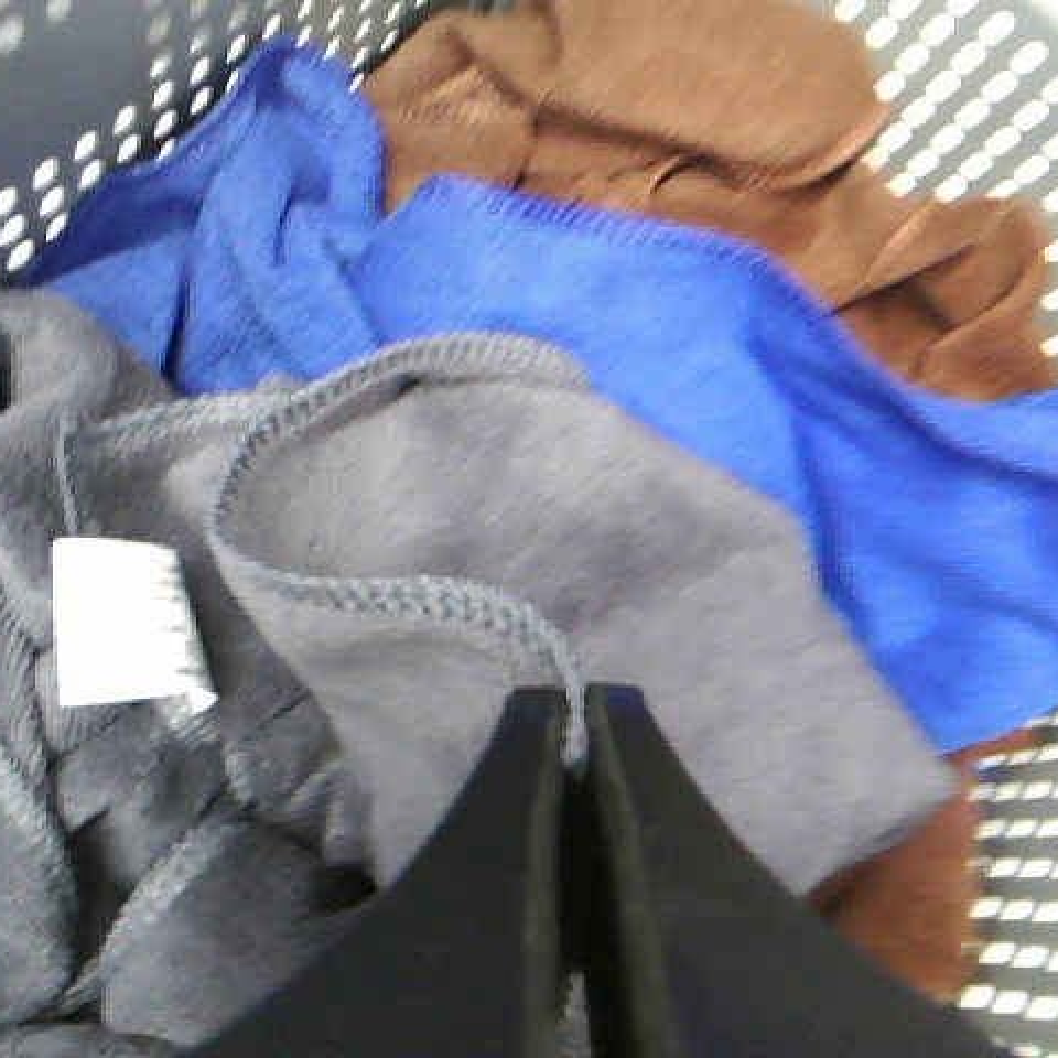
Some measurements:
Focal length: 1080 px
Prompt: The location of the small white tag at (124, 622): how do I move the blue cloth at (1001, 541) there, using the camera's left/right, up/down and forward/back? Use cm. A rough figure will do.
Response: Left by 17 cm, down by 1 cm and back by 8 cm.

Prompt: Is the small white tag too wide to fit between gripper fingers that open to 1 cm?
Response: Yes.

